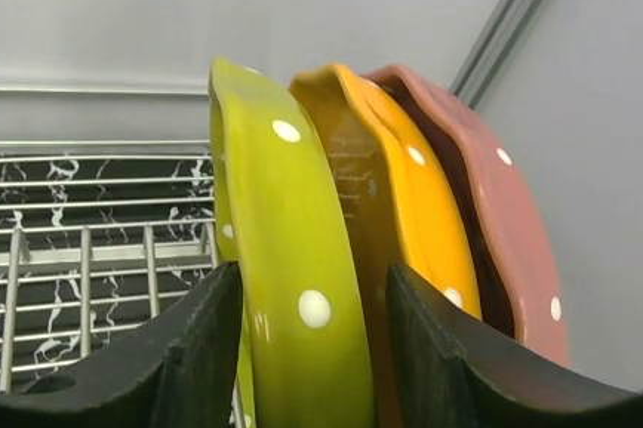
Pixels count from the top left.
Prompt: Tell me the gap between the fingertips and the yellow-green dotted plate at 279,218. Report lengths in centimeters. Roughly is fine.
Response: About 3 centimeters straight-line.

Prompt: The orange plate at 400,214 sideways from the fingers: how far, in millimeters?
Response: Something like 23 millimeters to the right.

